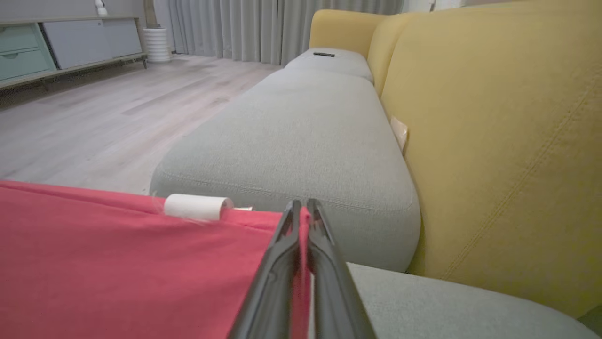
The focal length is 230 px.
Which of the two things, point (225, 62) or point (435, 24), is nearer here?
point (435, 24)

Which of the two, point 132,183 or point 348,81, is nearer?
point 132,183

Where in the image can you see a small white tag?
(195, 206)

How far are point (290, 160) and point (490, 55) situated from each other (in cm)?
38.4

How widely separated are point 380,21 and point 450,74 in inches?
82.47

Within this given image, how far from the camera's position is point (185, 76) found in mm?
2396

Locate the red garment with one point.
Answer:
(117, 264)

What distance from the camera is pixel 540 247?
0.311 m

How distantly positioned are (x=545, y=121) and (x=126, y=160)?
1.359 meters

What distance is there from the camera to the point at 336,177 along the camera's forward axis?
1.469 ft

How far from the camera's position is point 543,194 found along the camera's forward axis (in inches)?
10.82

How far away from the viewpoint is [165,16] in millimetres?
3121

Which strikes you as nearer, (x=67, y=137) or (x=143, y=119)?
(x=67, y=137)

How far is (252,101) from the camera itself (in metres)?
0.729

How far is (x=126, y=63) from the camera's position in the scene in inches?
105.14

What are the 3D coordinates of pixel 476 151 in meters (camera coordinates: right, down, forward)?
(0.269, -0.056, 0.351)

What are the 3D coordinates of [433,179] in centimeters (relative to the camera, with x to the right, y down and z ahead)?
(26.6, -1.7, 46.5)

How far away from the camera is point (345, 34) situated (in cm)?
222.6

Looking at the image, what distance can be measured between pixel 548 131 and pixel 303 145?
0.383 meters
